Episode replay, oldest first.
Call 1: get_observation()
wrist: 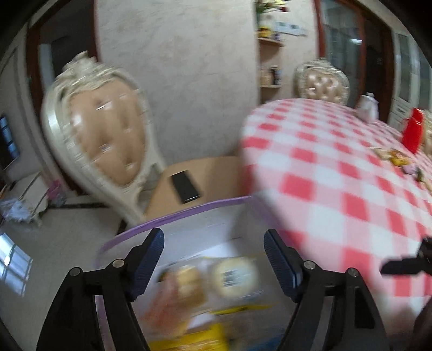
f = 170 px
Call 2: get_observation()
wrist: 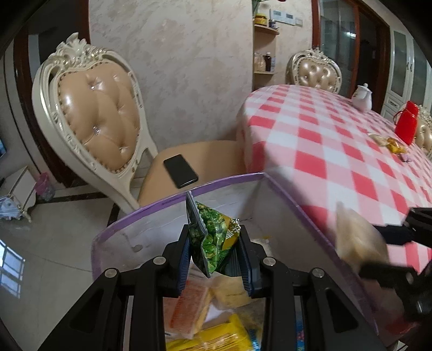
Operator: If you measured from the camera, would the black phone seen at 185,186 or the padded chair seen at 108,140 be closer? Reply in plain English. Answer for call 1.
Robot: That's the padded chair.
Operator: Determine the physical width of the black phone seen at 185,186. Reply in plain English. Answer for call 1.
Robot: Around 6.9 centimeters across.
